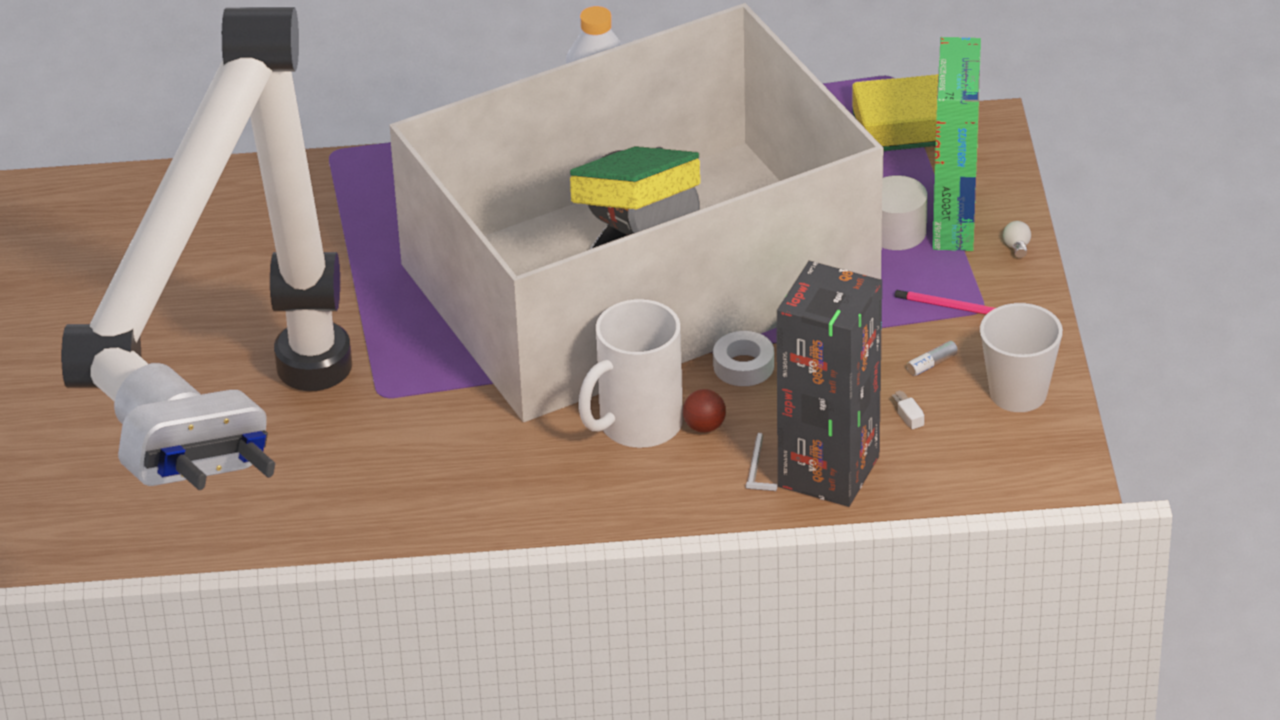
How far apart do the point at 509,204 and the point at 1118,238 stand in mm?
1201

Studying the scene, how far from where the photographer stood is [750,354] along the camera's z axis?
3712 mm

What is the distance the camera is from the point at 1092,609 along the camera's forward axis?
342.6 centimetres

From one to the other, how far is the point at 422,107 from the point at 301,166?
157.5 cm

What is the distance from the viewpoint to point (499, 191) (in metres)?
3.83

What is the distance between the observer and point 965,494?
3566 mm

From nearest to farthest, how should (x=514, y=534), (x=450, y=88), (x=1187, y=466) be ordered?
(x=514, y=534), (x=1187, y=466), (x=450, y=88)

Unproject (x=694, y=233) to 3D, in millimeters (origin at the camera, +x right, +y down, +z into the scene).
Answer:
(49, -115, 3615)

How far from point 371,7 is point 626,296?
1.68m

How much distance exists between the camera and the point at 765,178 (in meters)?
3.90

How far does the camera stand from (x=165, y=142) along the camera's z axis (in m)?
5.01

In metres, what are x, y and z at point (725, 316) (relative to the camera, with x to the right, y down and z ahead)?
(0.079, -0.040, 3.699)

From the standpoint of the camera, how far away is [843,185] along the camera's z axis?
367.2 centimetres

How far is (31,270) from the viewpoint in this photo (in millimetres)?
3838

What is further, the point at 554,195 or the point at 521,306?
the point at 554,195

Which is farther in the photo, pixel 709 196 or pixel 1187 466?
pixel 1187 466

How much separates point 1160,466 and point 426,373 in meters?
1.13
